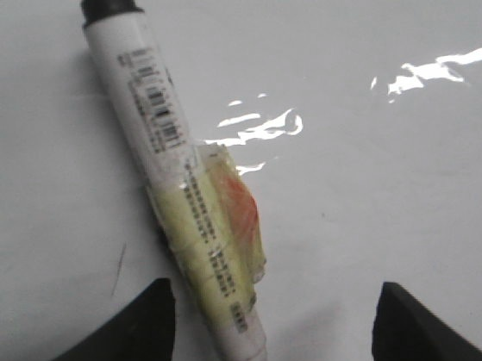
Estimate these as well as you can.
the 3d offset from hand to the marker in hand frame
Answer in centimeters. 1.9 cm left, 2.8 cm up, 0.6 cm forward.
